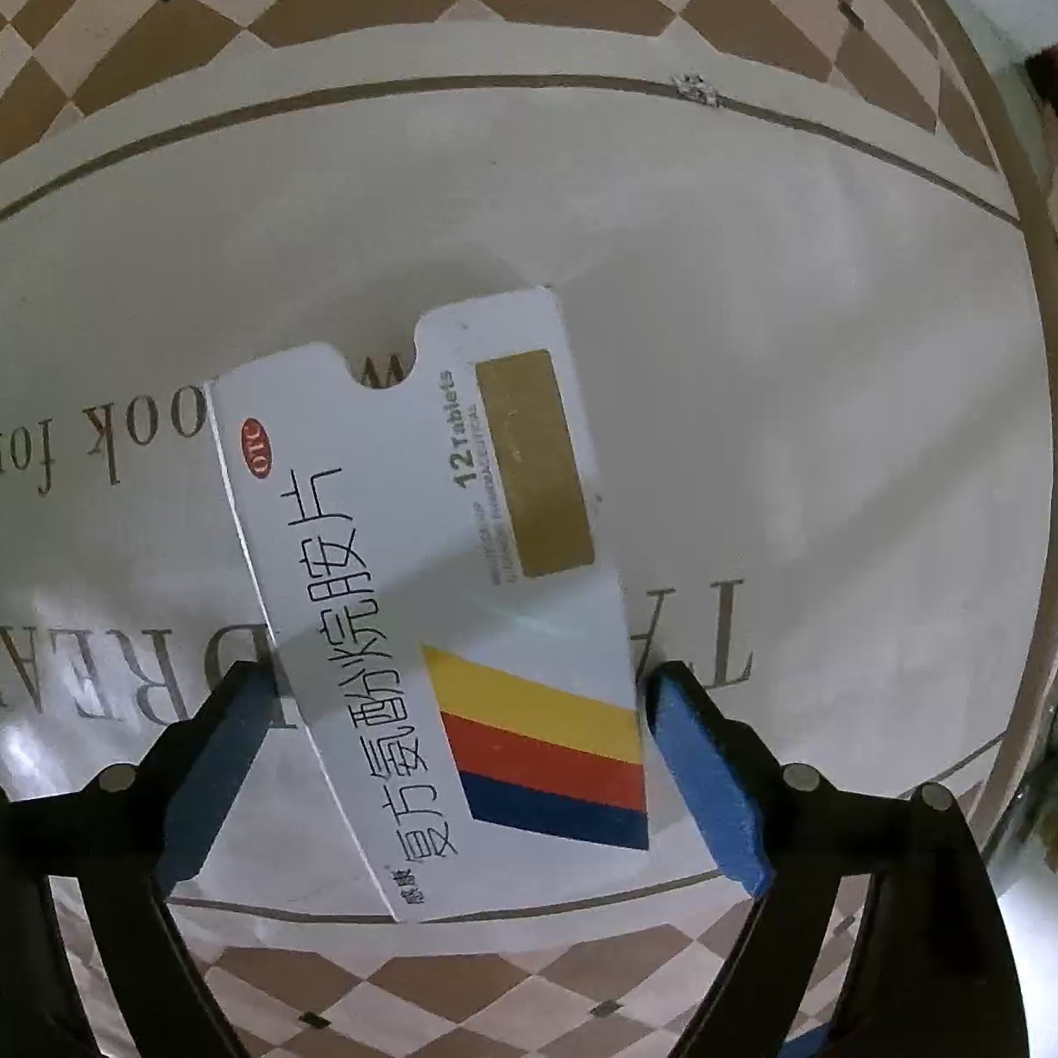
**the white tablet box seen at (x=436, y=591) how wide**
0.075 m

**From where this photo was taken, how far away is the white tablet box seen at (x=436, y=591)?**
0.107 m

